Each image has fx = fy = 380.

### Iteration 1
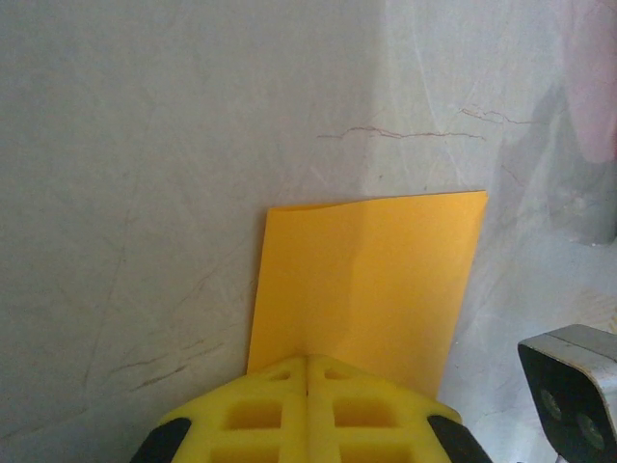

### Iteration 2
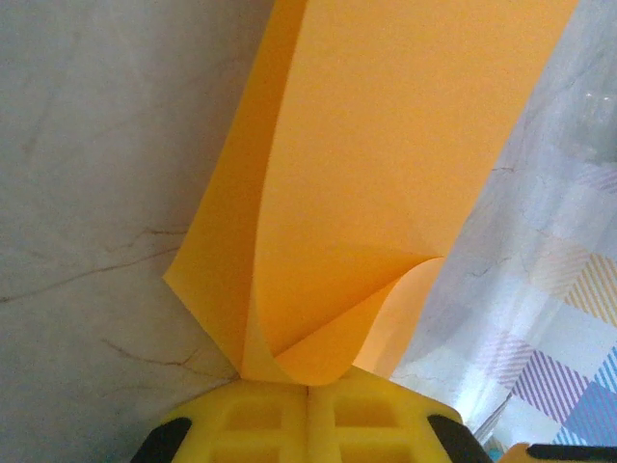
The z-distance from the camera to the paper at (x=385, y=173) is 82 millimeters.
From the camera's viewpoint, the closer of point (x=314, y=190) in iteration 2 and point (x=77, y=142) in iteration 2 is point (x=77, y=142) in iteration 2.
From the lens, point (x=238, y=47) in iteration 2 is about 48 millimeters away.

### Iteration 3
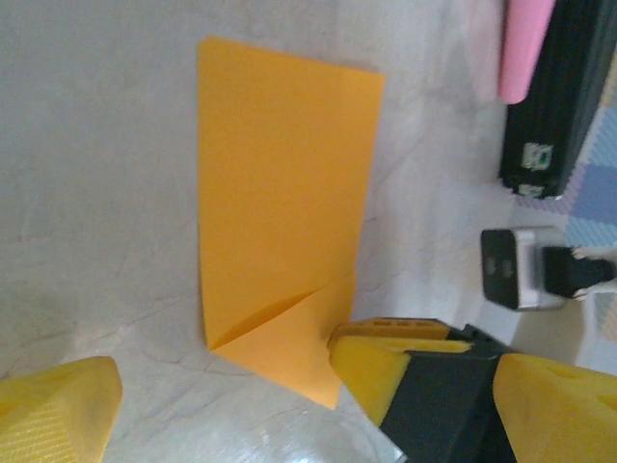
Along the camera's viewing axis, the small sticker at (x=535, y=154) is 395 millimeters out.
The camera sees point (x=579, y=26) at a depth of 295 millimeters.
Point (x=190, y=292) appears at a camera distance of 124 millimeters.

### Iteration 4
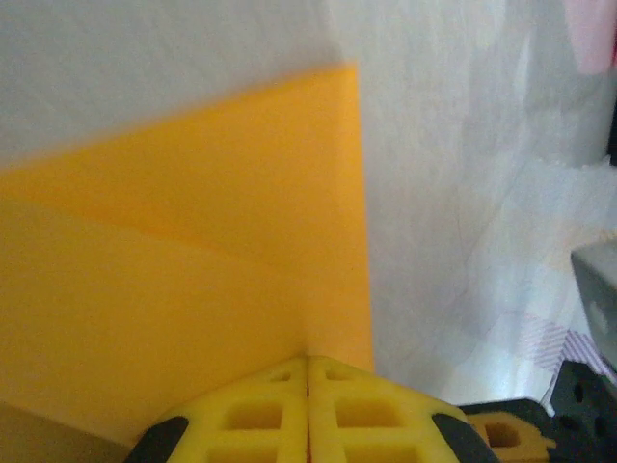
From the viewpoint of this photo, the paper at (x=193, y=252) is 60 millimeters away.
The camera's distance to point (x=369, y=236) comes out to 99 millimeters.
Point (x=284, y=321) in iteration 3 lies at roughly 169 millimeters from the camera.
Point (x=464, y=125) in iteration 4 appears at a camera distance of 122 millimeters.
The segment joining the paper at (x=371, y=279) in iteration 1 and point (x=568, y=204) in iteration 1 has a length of 168 millimeters.
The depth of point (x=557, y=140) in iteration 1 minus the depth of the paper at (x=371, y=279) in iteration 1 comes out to 65 millimeters.
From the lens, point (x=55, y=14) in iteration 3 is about 76 millimeters away.
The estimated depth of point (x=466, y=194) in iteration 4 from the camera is 139 millimeters.
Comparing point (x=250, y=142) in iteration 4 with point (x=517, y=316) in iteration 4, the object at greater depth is point (x=517, y=316) in iteration 4.
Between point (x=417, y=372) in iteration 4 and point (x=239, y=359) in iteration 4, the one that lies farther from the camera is point (x=417, y=372) in iteration 4.
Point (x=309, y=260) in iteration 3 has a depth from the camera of 173 millimeters.
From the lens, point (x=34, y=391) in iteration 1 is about 55 millimeters away.
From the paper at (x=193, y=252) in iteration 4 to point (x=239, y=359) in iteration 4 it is 27 millimeters.
